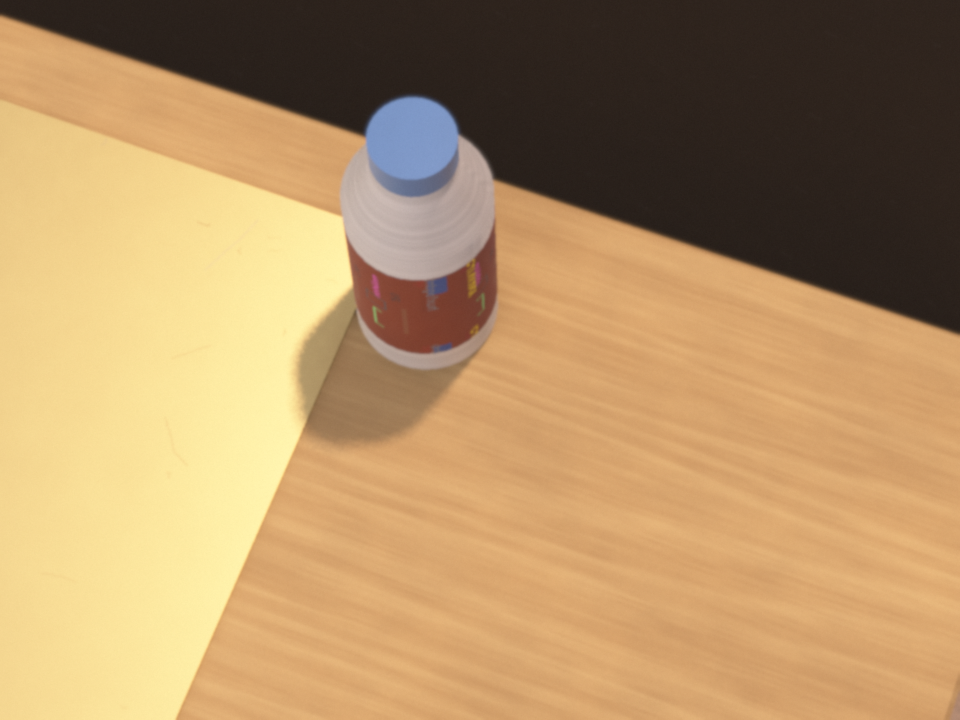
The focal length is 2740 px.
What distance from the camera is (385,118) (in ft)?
2.930

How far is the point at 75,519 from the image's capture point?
985mm

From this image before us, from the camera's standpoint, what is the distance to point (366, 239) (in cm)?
91.9

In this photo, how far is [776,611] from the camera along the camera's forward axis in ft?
3.179

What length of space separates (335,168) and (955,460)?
0.841ft

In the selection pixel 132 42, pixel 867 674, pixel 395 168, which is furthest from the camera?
pixel 132 42

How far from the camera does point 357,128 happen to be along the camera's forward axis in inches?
75.41

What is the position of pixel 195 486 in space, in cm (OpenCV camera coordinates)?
(-10.3, 4.6, 98.9)

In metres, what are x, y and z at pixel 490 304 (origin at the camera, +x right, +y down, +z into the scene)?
(0.004, -0.020, 0.987)

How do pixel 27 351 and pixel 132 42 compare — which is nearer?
pixel 27 351

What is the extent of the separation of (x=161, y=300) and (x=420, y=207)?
0.506 ft

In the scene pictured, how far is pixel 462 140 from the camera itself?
3.042 feet

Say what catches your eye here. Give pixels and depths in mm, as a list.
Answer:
- bottle (421,237): 911 mm

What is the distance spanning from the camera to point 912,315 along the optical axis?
1857mm

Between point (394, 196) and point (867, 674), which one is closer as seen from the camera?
point (394, 196)

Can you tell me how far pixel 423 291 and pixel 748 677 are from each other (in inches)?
6.99

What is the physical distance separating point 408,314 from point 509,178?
3.104ft

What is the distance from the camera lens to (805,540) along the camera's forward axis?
3.212ft
